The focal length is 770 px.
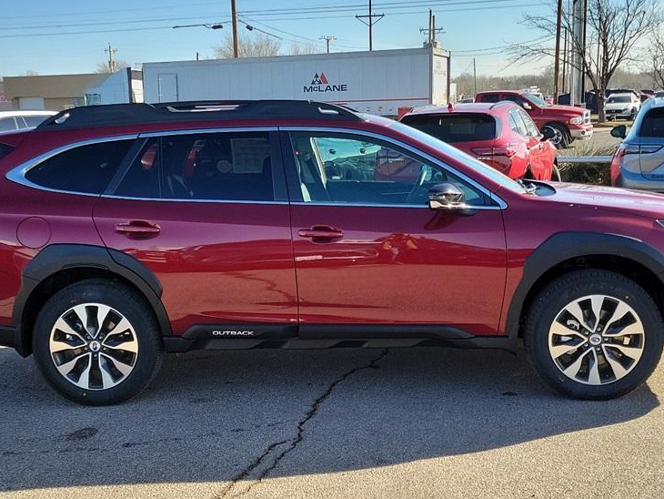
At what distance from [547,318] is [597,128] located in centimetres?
3322

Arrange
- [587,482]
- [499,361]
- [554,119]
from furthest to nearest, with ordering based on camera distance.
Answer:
[554,119]
[499,361]
[587,482]

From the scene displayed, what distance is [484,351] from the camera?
5511 mm

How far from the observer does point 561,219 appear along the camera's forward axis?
14.3 ft

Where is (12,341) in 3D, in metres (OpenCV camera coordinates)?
(-1.93, 0.56, 4.70)

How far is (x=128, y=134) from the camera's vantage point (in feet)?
15.5

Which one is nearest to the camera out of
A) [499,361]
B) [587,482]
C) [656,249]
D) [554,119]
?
[587,482]

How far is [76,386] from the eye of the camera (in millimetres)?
4639

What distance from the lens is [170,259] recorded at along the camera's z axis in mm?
4491

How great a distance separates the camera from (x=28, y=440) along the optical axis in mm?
4240

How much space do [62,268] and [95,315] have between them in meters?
0.34

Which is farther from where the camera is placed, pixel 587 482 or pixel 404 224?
pixel 404 224

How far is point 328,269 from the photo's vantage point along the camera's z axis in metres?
4.43

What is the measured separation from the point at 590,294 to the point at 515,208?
2.13ft

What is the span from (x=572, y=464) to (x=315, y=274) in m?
1.73

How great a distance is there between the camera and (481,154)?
9.55m

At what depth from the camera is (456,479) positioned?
3565 millimetres

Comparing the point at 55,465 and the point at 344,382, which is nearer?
the point at 55,465

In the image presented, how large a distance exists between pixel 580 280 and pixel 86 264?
285cm

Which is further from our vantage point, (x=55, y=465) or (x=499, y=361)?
(x=499, y=361)

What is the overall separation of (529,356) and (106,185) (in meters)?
2.70

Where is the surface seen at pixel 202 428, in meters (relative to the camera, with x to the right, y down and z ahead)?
(-0.73, 1.00, 4.31)

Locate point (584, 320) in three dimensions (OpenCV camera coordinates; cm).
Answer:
(144, 40, 436)
